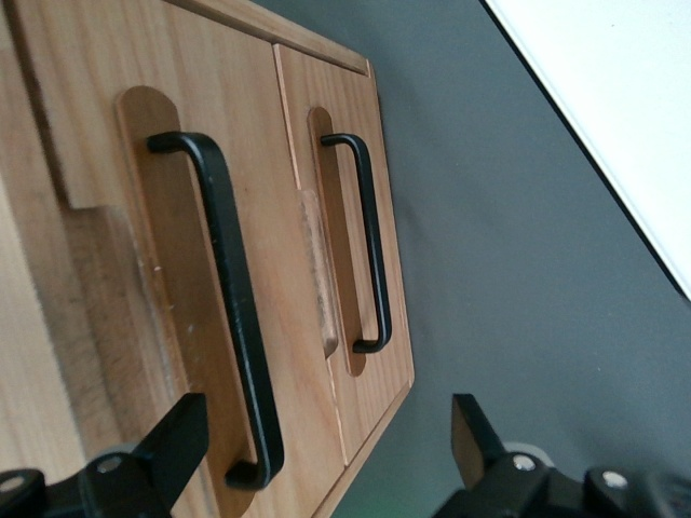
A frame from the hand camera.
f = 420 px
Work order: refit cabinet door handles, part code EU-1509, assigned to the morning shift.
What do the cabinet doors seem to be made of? They seem to be made of light-coloured wood.
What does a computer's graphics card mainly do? It mainly processes and produces the images shown on a display.
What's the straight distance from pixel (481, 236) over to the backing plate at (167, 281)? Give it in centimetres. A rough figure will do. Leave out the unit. 31
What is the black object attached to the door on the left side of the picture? It is a door handle.
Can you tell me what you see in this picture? I see a wooden cabinet with two black handles mounted on wooden strips, a grey wall behind it, a bright white panel at the upper right, and my black gripper's fingers at the bottom.
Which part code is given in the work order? The part code is EU-1509.
